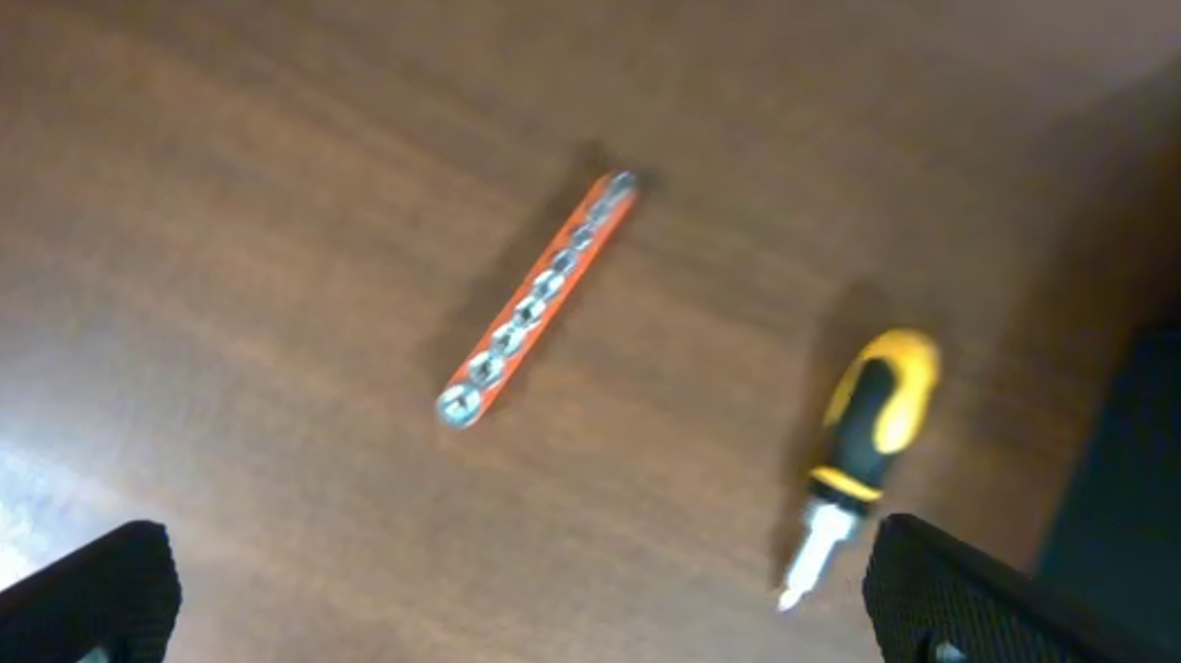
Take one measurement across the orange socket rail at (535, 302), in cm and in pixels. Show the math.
True size ≈ 12.4 cm
Edges: (448, 422), (632, 172)
Size in pixels = √((632 − 448)² + (422 − 172)²) = 310 px
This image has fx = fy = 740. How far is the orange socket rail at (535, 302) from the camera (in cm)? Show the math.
Distance from the camera = focal length × true size / size in pixels = 740 × 12.4 / 310 = 29.6 cm
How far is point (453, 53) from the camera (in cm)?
31.6
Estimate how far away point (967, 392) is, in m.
0.310
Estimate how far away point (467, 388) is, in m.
0.286
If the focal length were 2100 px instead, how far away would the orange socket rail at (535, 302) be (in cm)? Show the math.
Distance from the camera = focal length × true size / size in pixels = 2100 × 12.4 / 310 = 84.0 cm
